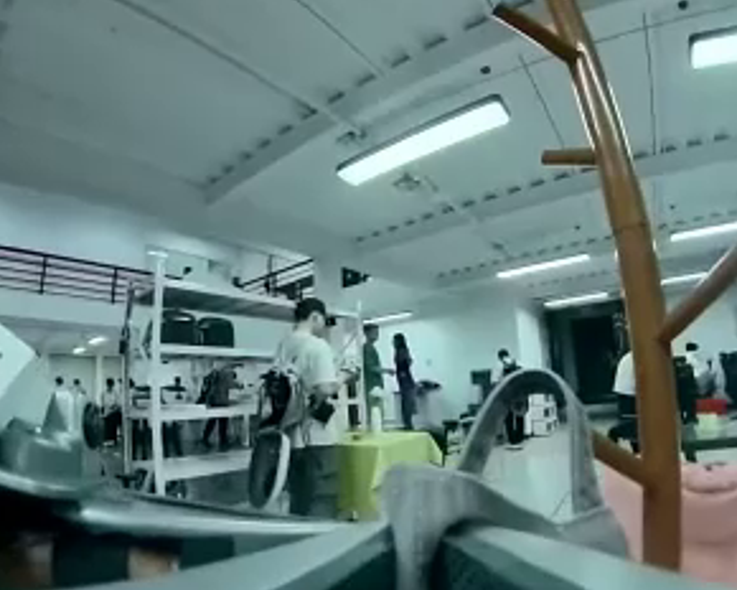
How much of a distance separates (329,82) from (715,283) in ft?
7.668

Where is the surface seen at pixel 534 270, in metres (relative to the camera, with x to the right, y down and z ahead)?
(1.877, -0.299, 4.116)

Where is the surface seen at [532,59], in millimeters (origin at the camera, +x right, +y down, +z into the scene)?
(863, -1327, 1861)

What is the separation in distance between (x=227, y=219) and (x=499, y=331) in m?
2.964

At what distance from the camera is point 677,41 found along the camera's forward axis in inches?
60.83

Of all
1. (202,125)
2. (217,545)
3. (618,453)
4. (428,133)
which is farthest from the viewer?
(202,125)

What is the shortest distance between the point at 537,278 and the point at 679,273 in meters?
1.643

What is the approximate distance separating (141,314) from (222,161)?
4.084 feet

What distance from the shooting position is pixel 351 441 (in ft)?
7.576

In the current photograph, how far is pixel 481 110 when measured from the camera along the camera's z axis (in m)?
1.850

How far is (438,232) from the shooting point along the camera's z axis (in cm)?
377.5

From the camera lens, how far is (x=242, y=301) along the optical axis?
2.784 meters

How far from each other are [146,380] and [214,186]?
5.176ft

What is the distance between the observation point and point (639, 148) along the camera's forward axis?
254.8cm

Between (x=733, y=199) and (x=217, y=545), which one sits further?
(x=733, y=199)

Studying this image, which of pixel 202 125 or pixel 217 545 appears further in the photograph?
pixel 202 125

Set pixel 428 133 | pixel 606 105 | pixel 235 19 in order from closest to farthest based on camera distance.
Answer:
pixel 606 105, pixel 235 19, pixel 428 133

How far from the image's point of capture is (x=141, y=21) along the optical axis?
1.604 metres

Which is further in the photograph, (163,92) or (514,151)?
(514,151)

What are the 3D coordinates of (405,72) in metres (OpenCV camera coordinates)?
(0.173, -1.210, 1.959)

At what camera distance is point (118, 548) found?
0.275 ft

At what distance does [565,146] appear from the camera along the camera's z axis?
8.591ft

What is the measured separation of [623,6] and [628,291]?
1.886 metres
